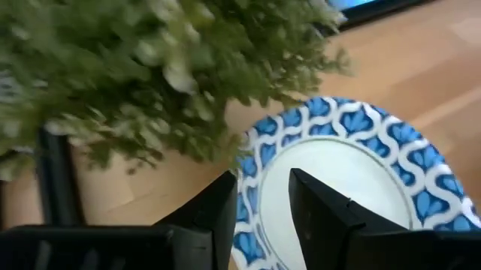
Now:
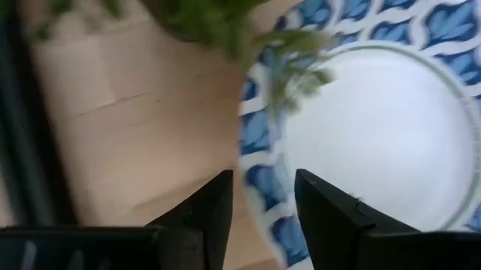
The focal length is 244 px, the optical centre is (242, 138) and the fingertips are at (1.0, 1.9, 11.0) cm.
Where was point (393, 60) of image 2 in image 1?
[330, 146]
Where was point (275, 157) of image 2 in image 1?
[253, 225]
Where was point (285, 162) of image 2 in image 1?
[263, 229]
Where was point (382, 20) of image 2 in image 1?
[313, 124]
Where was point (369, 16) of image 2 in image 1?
[303, 123]
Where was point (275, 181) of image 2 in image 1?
[254, 243]
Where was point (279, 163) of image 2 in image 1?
[256, 231]
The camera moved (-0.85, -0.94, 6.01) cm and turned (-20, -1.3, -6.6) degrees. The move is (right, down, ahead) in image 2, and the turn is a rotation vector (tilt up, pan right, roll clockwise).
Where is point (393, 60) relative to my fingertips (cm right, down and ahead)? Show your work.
In image 1: (330, 146)
Lens distortion: small
Without the rotation = (330, 146) rotated by (20, 1.3, 6.6) degrees = (344, 69)
Disparity in x = 344 − 393 = -49 px
Pixels from centre = 344 − 242 = 102 px
Depth = (focal length × move right − pixels from centre × move ahead) ÷ disparity = (244 × (-0.85) − 102 × 6.01) ÷ (-49) = (-207.4 − 613.02) ÷ (-49) = -820.42 ÷ (-49) = 16.7 cm
Right of the camera = (x − centre x) × depth ÷ focal length = (393 − 242) × 16.7 ÷ 244 = 10.3 cm
Down from the camera = (y − centre y) × depth ÷ focal length = (60 − 138) × 16.7 ÷ 244 = -5.3 cm
Offset = (right, down, depth) − fingertips = (10.3, -5.3, 16.7) − (1.0, 1.9, 11.0) = (9.3, -7.2, 5.7) cm
Would closing now pinch that exact spot? no
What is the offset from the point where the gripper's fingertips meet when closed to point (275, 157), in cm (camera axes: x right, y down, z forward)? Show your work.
In image 1: (253, 225)
Lens distortion: small
Without the rotation = (253, 225) rotated by (20, 1.3, 6.6) degrees = (253, 138)
Disparity in x = 253 − 275 = -22 px
Pixels from centre = 253 − 242 = 11 px
Depth = (focal length × move right − pixels from centre × move ahead) ÷ disparity = (244 × (-0.85) − 11 × 6.01) ÷ (-22) = (-207.4 − 66.11) ÷ (-22) = -273.51 ÷ (-22) = 12.4 cm
Right of the camera = (x − centre x) × depth ÷ focal length = (275 − 242) × 12.4 ÷ 244 = 1.7 cm
Down from the camera = (y − centre y) × depth ÷ focal length = (157 − 138) × 12.4 ÷ 244 = 1.0 cm
Offset = (right, down, depth) − fingertips = (1.7, 1.0, 12.4) − (1.0, 1.9, 11.0) = (0.7, -0.9, 1.4) cm
Would closing now pinch that exact spot? no
